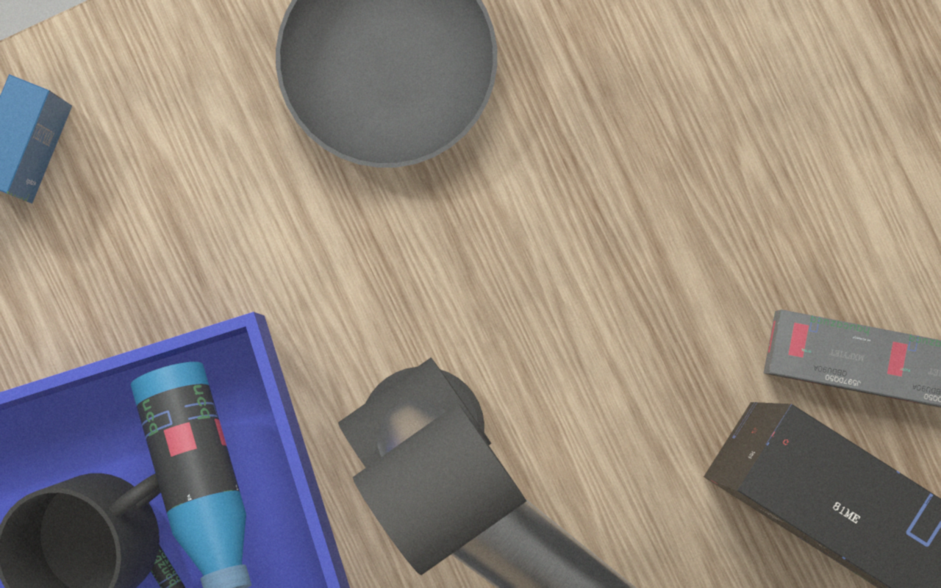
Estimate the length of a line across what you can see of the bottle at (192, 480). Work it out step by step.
Real size ≈ 4.8 cm
Edges: (160, 490), (233, 469)
Size in the image = √((233 - 160)² + (490 - 469)²) = 76 px
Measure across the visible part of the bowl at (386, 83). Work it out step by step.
Real size ≈ 14.3 cm
Edges: (278, 83), (493, 83)
Size in the image = 493 - 278 = 215 px
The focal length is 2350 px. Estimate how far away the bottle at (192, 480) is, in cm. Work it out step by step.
Depth = focal length · real size / size in the image = 2350 · 4.8 / 76 = 148.4 cm
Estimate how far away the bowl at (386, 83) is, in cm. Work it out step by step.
Depth = focal length · real size / size in the image = 2350 · 14.3 / 215 = 156.3 cm
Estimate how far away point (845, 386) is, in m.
1.56
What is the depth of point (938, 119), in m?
1.60
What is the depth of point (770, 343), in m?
1.59
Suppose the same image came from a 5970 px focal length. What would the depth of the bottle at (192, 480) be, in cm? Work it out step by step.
Depth = focal length · real size / size in the image = 5970 · 4.8 / 76 = 377.1 cm
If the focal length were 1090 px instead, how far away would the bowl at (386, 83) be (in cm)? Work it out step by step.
Depth = focal length · real size / size in the image = 1090 · 14.3 / 215 = 72.5 cm
